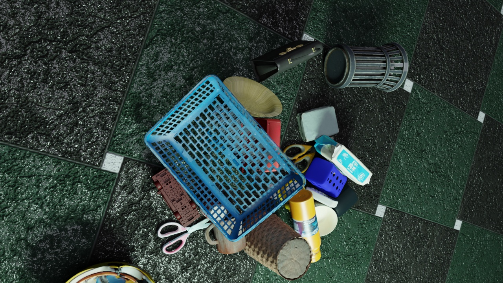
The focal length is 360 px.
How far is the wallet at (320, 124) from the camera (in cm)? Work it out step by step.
Opposite edges: (299, 128), (336, 118)
True size across the line of sight ≈ 12.8 cm
Apparent size = √((336 - 299)² + (128 - 118)²) = 38 px
Depth = focal length · true size / apparent size = 360 · 12.8 / 38 = 121.3 cm
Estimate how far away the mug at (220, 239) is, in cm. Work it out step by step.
Opposite edges: (204, 231), (245, 247)
True size across the line of sight ≈ 12.5 cm
Apparent size = √((245 - 204)² + (247 - 231)²) = 44 px
Depth = focal length · true size / apparent size = 360 · 12.5 / 44 = 102.3 cm
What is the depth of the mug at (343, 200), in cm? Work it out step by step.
Opposite edges: (353, 190), (334, 211)
True size across the line of sight ≈ 9.9 cm
Apparent size = √((353 - 334)² + (211 - 190)²) = 28 px
Depth = focal length · true size / apparent size = 360 · 9.9 / 28 = 127.3 cm
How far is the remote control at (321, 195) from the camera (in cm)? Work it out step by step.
Opposite edges: (305, 189), (336, 206)
True size across the line of sight ≈ 11.6 cm
Apparent size = √((336 - 305)² + (206 - 189)²) = 35 px
Depth = focal length · true size / apparent size = 360 · 11.6 / 35 = 119.3 cm
